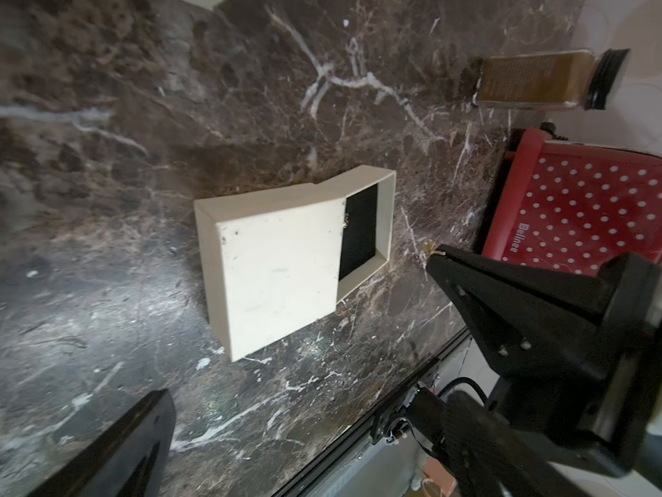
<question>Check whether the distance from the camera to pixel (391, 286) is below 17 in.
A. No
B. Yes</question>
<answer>B</answer>
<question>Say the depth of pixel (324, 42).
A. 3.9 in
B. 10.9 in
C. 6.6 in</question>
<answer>C</answer>
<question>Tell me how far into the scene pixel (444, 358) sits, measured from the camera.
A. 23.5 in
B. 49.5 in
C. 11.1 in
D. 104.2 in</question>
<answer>A</answer>
